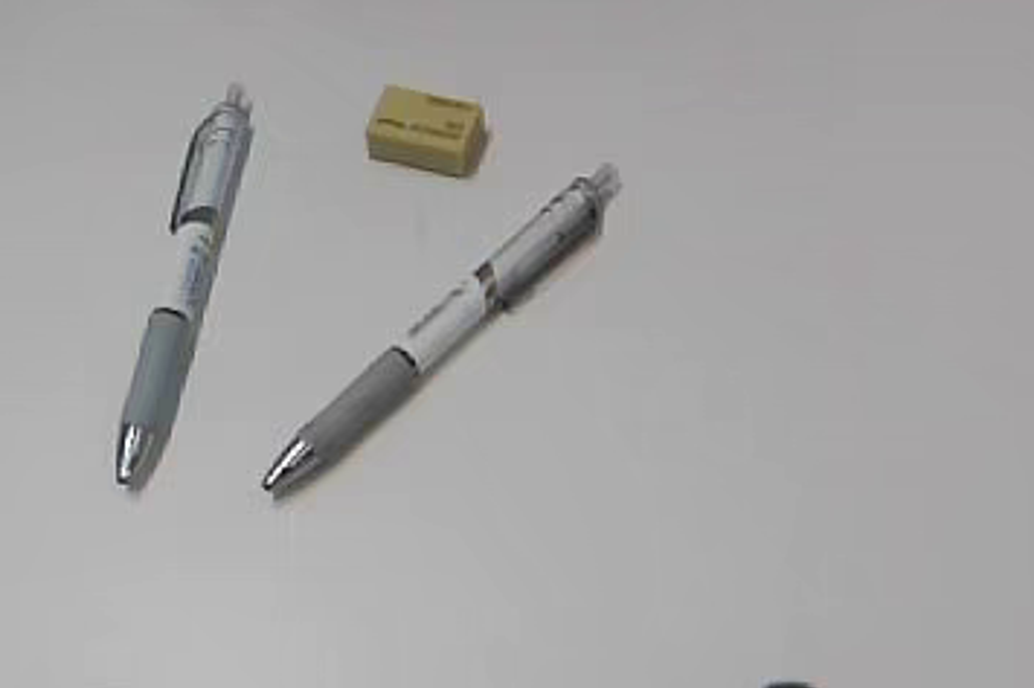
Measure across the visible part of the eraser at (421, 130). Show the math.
True span ≈ 3.5 cm
Edges: (372, 120), (483, 143)
Apparent span = √((483 - 372)² + (143 - 120)²) = 113 px
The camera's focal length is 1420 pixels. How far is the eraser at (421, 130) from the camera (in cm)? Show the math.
Depth = focal length · true span / apparent span = 1420 · 3.5 / 113 = 44.0 cm
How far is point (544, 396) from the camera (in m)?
0.393
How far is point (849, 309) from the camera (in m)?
0.404
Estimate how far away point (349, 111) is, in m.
0.452
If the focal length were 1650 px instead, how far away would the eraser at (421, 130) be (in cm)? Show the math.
Depth = focal length · true span / apparent span = 1650 · 3.5 / 113 = 51.1 cm
